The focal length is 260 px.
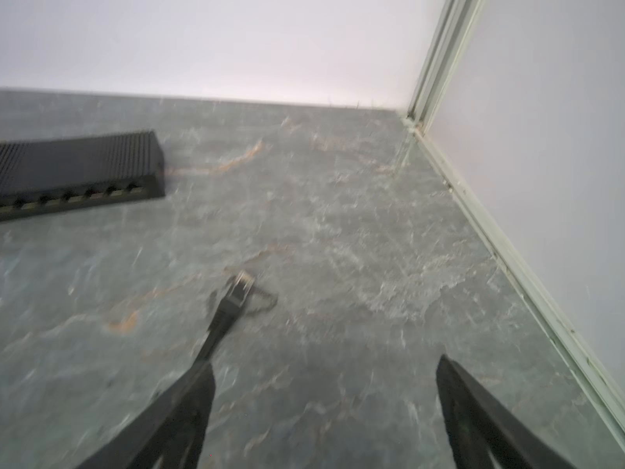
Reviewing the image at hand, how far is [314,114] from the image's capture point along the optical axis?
0.378m

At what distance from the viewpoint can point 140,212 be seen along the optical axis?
239mm

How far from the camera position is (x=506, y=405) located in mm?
170

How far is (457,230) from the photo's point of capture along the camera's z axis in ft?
0.870

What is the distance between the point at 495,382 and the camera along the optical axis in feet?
0.582

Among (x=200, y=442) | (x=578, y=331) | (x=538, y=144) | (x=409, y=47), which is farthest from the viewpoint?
(x=409, y=47)

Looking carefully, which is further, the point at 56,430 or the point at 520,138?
the point at 520,138

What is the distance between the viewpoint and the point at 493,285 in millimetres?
228

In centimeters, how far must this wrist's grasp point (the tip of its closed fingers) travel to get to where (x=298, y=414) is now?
8.1

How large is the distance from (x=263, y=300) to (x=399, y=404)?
11.0 centimetres

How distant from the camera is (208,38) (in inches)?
13.89

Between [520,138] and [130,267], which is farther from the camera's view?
[520,138]

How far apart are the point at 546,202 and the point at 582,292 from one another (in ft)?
0.269

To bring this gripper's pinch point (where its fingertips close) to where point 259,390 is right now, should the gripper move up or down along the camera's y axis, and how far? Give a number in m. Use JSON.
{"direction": "down", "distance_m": 0.041}

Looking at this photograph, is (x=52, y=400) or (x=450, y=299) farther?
(x=450, y=299)

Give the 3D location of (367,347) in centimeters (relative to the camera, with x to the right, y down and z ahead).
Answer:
(3.9, 7.4, 18.5)

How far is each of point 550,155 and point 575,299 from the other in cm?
13.0

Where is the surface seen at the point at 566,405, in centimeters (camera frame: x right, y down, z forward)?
(17.2, 10.8, 17.3)

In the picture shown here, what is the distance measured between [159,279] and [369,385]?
165 mm

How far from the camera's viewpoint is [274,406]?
0.525 ft

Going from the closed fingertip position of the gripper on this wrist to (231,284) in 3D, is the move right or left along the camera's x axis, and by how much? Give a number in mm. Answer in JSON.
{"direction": "left", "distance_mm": 64}

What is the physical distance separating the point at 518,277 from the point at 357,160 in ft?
0.660

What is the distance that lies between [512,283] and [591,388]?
0.266 feet

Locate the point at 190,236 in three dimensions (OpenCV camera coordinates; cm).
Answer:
(-10.2, 0.1, 22.8)

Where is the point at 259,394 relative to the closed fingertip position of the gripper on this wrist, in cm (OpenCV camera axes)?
(-3.5, 4.2, 6.7)

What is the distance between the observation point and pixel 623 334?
0.186m

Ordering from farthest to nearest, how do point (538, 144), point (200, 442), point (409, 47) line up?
point (409, 47) → point (538, 144) → point (200, 442)
